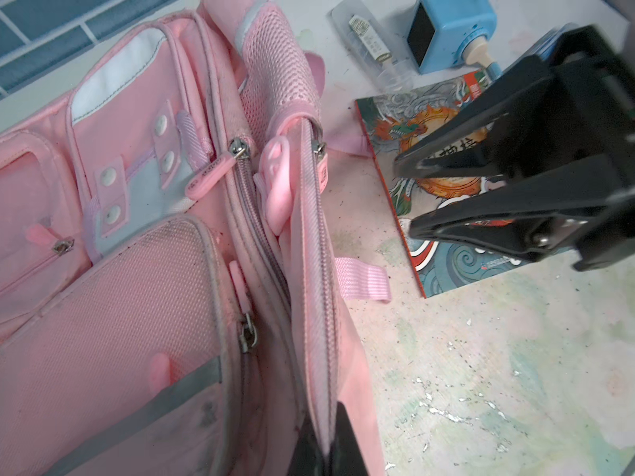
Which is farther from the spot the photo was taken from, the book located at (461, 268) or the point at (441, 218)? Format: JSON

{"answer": "book located at (461, 268)"}

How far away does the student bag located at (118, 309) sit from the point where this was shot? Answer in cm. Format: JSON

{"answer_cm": 15.3}

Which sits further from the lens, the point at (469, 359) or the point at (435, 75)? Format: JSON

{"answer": "point at (435, 75)"}

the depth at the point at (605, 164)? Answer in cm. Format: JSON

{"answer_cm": 10.6}

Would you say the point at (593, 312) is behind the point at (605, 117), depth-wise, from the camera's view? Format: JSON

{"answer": true}

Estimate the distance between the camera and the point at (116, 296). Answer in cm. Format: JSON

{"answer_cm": 15.6}

